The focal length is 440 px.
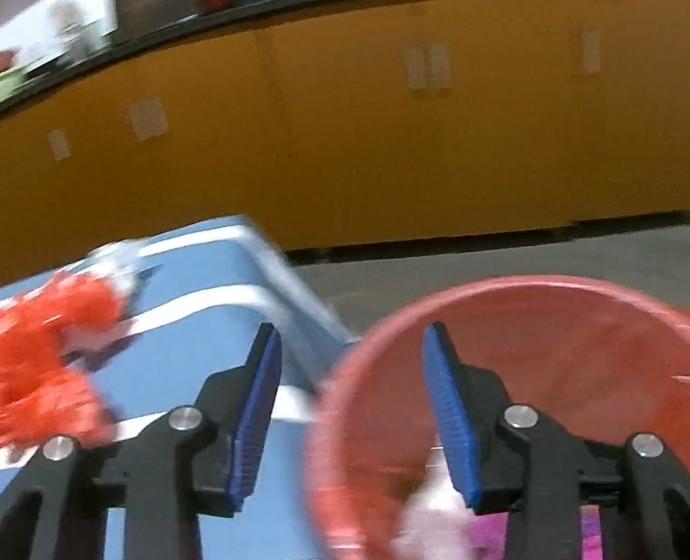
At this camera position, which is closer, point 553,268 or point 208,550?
point 208,550

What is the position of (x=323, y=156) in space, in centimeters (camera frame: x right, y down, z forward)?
(-5.6, -31.9, 109.9)

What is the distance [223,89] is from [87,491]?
1.116 meters

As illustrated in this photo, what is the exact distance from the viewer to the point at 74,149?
1.176 meters

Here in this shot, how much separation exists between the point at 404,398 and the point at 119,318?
252 millimetres

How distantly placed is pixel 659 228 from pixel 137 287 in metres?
1.374

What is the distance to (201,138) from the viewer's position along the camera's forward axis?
3.631ft

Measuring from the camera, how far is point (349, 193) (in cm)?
115.5

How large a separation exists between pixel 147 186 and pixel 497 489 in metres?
1.348

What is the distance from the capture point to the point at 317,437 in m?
0.251

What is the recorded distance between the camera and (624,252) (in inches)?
41.82

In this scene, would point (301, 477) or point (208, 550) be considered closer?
point (208, 550)

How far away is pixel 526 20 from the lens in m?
0.815

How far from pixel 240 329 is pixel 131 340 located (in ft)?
0.357

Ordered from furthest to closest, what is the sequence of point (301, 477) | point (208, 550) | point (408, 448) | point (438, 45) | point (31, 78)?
point (31, 78) > point (438, 45) > point (408, 448) > point (301, 477) > point (208, 550)

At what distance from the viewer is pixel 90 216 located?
1.327 metres

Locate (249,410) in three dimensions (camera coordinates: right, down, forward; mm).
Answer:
(-20, 28, 90)

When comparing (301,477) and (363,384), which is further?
(363,384)

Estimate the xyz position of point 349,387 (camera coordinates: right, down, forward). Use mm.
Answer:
(3, 71, 283)

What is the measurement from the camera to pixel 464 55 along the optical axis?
89.3cm

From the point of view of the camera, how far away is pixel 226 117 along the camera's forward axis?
106.2 centimetres

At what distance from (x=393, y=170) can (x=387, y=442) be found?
0.889 metres

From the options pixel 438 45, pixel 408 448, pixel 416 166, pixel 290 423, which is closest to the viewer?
pixel 290 423
